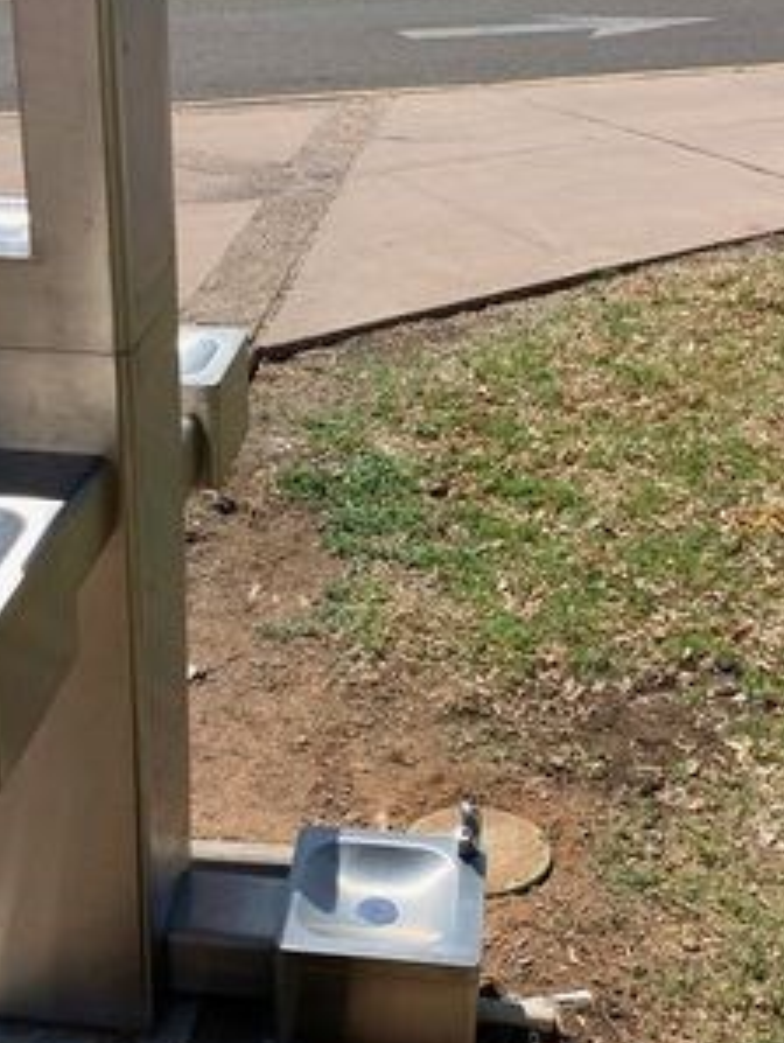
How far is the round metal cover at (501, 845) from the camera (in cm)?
304.0
